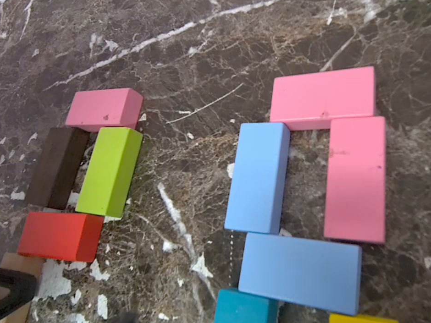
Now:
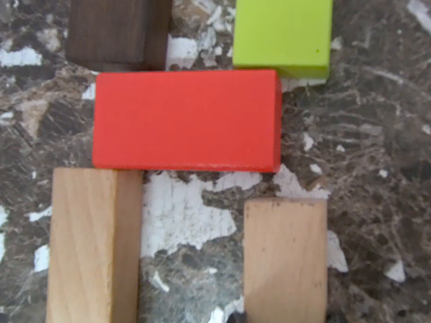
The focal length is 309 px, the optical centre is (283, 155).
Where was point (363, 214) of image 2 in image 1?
[119, 289]
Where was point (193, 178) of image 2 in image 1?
[62, 262]
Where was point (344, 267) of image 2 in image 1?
[106, 316]
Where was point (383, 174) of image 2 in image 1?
[131, 268]
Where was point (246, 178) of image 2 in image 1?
[81, 264]
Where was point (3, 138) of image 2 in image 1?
[1, 233]
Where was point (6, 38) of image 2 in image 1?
[16, 186]
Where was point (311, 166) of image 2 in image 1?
[106, 261]
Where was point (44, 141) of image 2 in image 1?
[15, 237]
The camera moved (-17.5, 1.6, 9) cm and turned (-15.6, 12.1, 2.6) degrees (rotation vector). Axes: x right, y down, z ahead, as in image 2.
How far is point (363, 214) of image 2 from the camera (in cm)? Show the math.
Same point in image 1: (119, 289)
Lens distortion: small, but non-square pixels can throw off triangulation
Depth by eye: about 10.3 cm
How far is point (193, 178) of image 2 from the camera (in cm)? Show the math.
Same point in image 1: (62, 262)
Lens distortion: small, but non-square pixels can throw off triangulation
Depth by eye: about 11.3 cm
